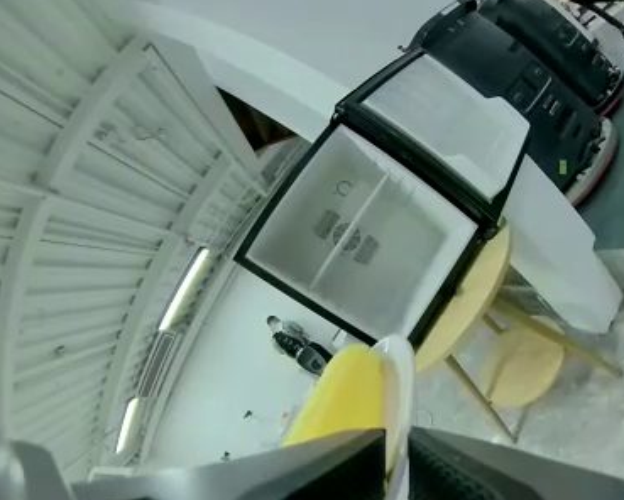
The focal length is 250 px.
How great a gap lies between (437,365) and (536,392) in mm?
439

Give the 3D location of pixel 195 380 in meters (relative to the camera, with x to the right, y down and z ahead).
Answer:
(-2.117, 2.081, 4.096)

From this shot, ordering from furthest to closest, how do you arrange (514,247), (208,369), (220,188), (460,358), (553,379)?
1. (208,369)
2. (220,188)
3. (460,358)
4. (514,247)
5. (553,379)

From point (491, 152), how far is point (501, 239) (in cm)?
22.5

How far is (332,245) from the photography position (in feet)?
2.654

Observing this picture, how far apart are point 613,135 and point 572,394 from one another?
1.240 m

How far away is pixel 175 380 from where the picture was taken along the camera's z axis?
4.157m

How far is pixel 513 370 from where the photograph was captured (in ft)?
2.075

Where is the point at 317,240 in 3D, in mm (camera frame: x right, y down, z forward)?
(15, -29, 820)

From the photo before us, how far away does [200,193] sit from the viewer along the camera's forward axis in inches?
130.92

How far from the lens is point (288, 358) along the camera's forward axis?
3811 mm

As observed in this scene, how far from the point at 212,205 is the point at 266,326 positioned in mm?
1898

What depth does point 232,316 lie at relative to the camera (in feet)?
13.540

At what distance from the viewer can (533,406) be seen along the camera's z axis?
2.121ft

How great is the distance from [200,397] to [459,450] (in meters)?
5.051

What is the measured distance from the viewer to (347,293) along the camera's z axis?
791 mm

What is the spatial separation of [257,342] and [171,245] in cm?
185.3

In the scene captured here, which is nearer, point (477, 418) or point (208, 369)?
point (477, 418)

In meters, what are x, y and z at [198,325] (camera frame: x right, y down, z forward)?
(-1.929, 1.155, 4.246)

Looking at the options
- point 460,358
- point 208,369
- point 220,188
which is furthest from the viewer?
point 208,369

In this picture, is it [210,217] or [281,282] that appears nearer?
[281,282]

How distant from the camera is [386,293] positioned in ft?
2.537
